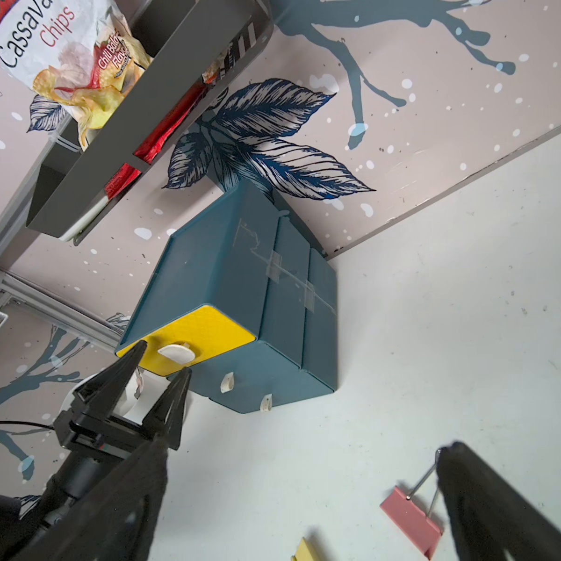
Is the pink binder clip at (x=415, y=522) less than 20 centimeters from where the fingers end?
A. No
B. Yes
A

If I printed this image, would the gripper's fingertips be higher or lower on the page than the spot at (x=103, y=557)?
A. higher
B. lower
A

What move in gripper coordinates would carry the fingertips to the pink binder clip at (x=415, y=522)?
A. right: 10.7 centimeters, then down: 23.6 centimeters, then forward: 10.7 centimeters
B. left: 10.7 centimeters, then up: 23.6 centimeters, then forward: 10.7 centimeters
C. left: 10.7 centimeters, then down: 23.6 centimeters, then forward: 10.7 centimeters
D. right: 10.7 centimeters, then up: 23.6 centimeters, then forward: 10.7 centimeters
A

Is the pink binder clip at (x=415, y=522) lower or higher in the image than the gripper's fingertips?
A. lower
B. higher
A

